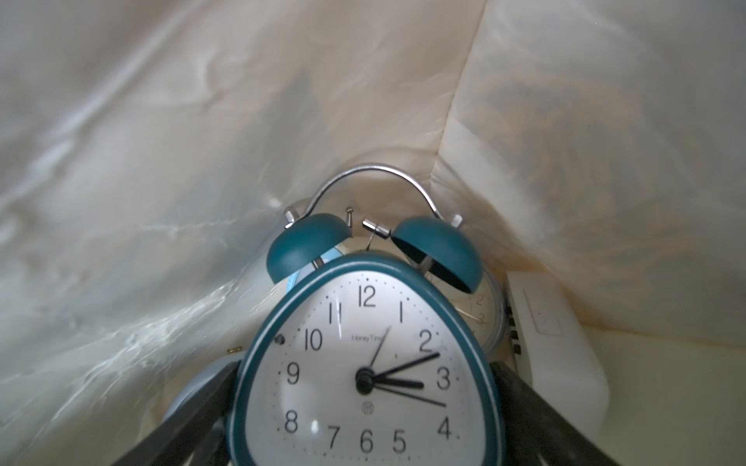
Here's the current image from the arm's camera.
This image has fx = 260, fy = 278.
the teal alarm clock seen at (335, 369) alignment move from the gripper axis (m; count left and up as positive) ... 0.010, 0.012
